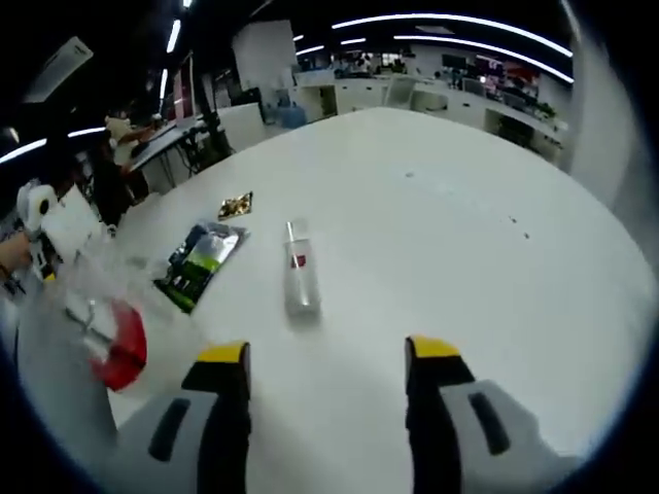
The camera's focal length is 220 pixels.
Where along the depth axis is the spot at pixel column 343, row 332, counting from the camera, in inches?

About 7.0 inches

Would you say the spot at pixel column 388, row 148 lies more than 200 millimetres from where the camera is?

Yes

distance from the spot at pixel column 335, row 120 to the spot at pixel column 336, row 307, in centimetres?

About 70.1 centimetres

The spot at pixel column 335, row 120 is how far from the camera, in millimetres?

About 683 millimetres

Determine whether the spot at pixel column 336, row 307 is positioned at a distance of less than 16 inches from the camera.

Yes

